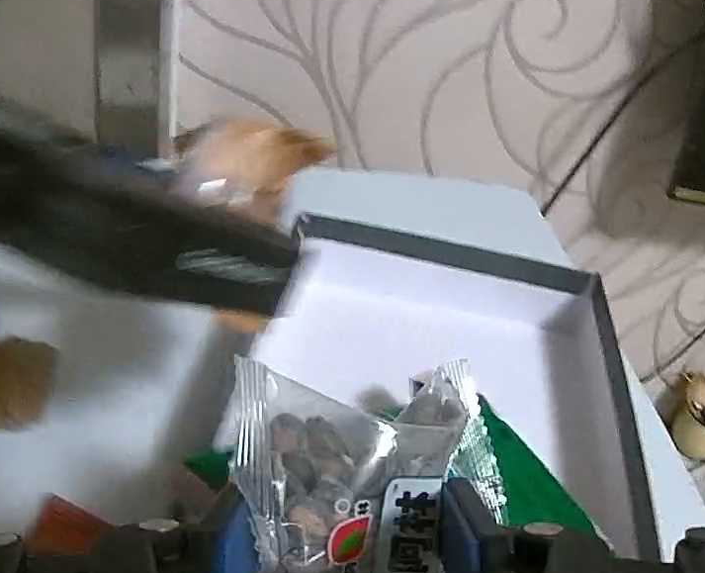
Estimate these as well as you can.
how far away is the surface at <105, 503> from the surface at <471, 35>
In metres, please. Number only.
0.507
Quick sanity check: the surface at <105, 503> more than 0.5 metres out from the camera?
no
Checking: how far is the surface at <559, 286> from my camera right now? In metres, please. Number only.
0.407
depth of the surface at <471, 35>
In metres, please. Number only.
0.625
